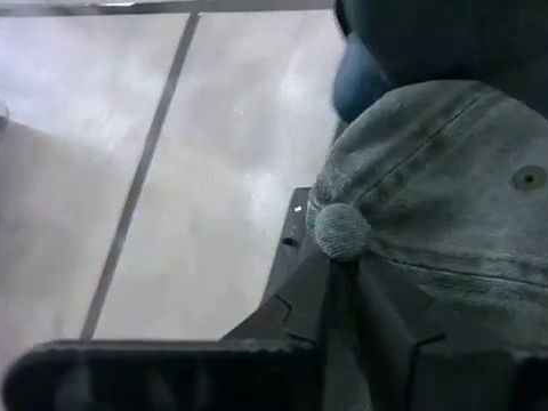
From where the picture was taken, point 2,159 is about 88.2 inches away.
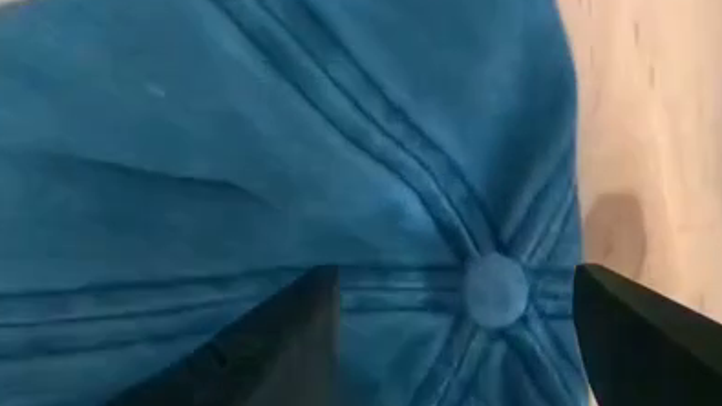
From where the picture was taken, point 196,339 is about 5.7 inches away.
